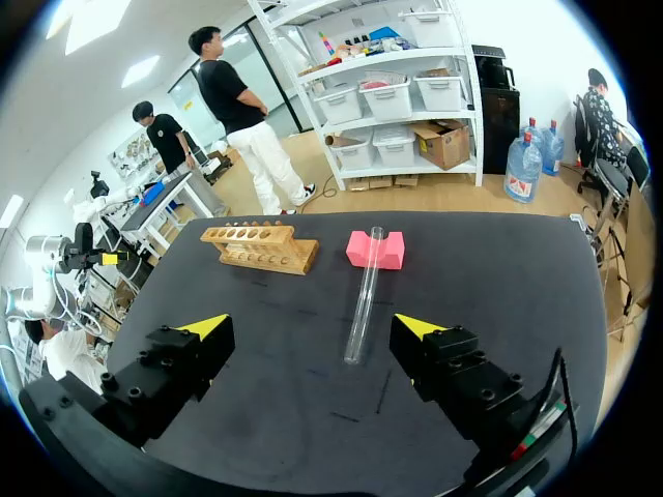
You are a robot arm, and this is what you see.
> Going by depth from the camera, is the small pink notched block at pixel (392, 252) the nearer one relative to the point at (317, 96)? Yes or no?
Yes
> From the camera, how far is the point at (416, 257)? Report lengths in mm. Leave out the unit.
310
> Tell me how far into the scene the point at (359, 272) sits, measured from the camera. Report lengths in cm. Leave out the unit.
33
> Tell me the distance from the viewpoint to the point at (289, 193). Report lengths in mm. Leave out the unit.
1811
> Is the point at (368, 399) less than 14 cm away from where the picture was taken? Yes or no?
No
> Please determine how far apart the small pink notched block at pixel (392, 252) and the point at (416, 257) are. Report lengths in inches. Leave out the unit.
2
